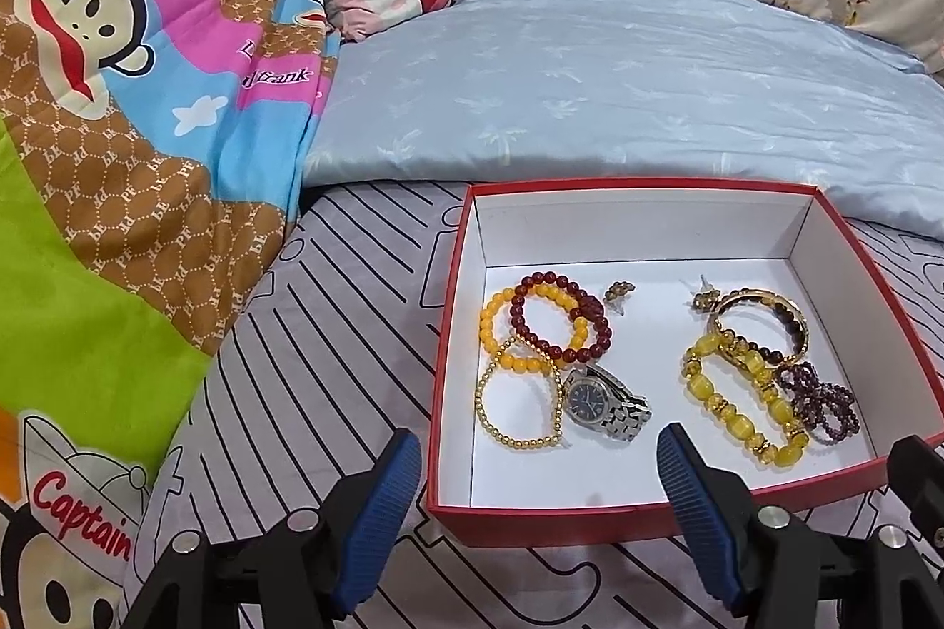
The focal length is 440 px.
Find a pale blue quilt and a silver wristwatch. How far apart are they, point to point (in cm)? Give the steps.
Pale blue quilt: pixel (580, 78), depth ≈ 42.3 cm
Silver wristwatch: pixel (597, 400), depth ≈ 20.6 cm
Gap across the image ≈ 29.6 cm
Depth gap = 42.3 − 20.6 = 21.7 cm
Distance = √(gap across the image² + depth gap²) = √(29.6² + 21.7²) = 36.7 cm
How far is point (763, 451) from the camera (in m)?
0.190
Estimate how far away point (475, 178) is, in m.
0.343
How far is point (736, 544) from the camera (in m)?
0.067
